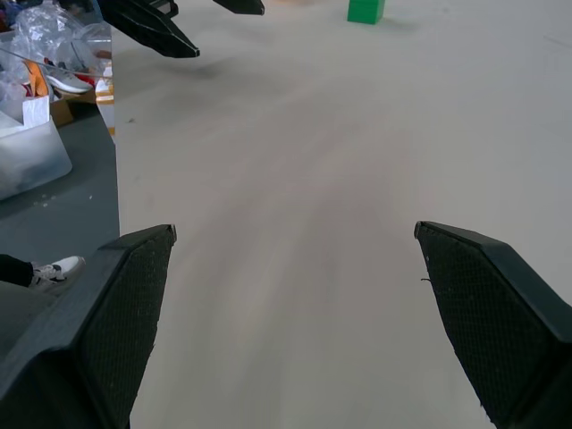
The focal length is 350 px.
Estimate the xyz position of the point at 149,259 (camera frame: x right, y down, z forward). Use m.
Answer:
(-0.031, 0.011, 0.084)

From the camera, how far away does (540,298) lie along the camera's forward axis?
0.062 metres

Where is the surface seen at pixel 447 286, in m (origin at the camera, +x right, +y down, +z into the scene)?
(0.041, 0.018, 0.087)

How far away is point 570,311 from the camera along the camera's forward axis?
5.9 centimetres

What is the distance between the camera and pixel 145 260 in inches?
3.18

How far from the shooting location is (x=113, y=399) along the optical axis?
0.207 ft

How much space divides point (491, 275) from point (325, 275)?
0.294ft

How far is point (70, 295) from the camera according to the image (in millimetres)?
63

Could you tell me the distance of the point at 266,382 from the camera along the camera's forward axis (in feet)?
0.408

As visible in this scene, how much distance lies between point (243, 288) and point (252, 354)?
0.029m

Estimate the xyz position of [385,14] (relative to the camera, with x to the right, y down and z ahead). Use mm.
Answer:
(122, -230, 408)

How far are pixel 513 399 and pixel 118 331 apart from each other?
74mm

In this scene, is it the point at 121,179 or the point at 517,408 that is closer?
the point at 517,408

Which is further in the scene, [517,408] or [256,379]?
[256,379]

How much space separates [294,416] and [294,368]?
1.7 centimetres

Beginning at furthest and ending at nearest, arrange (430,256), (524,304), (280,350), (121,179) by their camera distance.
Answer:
(121,179) > (280,350) > (430,256) > (524,304)

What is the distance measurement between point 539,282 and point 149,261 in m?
0.082

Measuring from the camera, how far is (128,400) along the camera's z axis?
7.0 centimetres

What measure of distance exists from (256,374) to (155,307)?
0.057m

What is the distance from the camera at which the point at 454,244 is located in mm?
84

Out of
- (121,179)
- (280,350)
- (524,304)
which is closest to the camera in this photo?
(524,304)

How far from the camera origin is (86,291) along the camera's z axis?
0.208ft

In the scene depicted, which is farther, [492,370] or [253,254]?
[253,254]
